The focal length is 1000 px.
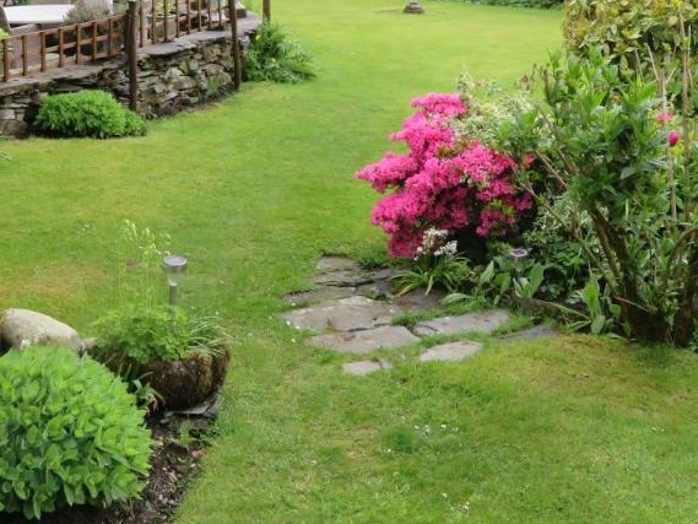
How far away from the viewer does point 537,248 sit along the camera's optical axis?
6852 millimetres

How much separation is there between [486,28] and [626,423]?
48.6ft

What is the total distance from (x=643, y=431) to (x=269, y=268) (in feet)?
10.2

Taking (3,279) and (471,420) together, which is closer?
(471,420)

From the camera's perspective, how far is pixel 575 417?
485cm

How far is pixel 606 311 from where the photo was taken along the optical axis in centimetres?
610

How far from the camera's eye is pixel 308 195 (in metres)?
8.84

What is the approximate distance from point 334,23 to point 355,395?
15017 mm

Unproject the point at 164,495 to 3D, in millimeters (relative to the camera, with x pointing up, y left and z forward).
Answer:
(-960, 765, 4242)

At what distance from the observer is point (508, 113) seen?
743 centimetres

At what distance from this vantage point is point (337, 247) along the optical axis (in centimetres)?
762

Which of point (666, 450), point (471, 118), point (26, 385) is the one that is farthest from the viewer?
point (471, 118)

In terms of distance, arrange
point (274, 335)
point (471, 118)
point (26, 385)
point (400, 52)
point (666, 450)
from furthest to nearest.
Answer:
point (400, 52) > point (471, 118) > point (274, 335) > point (666, 450) > point (26, 385)

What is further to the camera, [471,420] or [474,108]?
[474,108]

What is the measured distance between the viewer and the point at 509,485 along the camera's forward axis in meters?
4.34

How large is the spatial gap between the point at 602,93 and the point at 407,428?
6.15 feet

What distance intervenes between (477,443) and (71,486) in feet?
6.03

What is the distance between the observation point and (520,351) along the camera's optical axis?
5.59 m

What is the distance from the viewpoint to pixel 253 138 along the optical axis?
35.6 ft

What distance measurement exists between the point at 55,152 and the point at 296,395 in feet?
18.2

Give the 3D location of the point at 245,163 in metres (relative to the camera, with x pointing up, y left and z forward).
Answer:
(0.97, 1.01, 9.78)

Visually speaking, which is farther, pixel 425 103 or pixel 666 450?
pixel 425 103

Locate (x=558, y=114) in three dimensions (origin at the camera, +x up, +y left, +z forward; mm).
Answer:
(745, -1057, 5034)
